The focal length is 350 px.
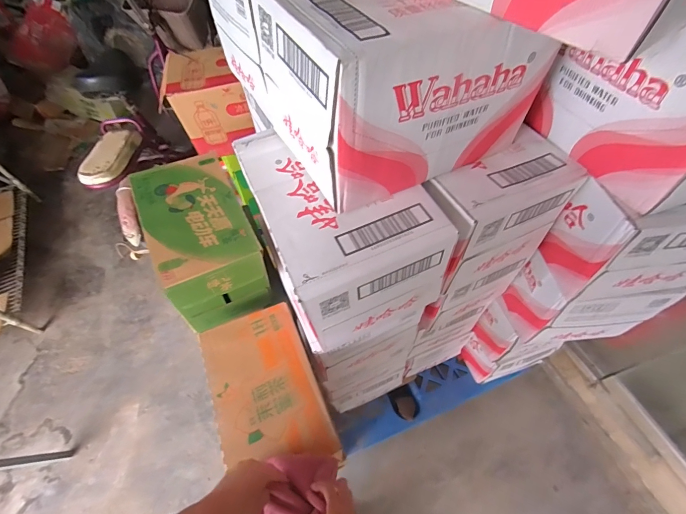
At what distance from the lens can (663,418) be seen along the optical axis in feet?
3.89

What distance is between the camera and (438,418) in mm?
1195

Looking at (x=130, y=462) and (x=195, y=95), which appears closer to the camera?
(x=195, y=95)

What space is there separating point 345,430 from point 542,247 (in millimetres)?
868

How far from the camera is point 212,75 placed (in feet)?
2.94

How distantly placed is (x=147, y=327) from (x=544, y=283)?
4.812 feet

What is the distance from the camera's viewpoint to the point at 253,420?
1.944 ft

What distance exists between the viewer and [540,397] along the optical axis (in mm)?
1236

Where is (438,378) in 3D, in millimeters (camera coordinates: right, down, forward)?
(338, 433, 1226)

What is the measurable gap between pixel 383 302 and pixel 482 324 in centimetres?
57.1

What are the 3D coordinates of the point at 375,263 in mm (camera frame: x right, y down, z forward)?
(46, 9, 493)

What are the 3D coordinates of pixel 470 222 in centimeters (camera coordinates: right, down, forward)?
(19.5, -5.3, 52.7)

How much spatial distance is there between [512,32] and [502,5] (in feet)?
0.12

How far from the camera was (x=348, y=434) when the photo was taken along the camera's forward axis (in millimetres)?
1181

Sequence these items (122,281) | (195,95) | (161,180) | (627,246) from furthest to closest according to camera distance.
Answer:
1. (122,281)
2. (195,95)
3. (161,180)
4. (627,246)

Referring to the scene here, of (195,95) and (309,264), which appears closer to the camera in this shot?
(309,264)

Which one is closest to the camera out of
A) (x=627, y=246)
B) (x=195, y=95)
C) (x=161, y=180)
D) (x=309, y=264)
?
(x=309, y=264)

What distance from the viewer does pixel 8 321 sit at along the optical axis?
1.31 meters

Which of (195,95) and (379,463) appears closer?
(195,95)

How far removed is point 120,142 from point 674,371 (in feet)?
7.28

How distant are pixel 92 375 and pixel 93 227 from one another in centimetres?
74.7

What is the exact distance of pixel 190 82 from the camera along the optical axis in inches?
33.94

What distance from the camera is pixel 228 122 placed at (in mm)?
929
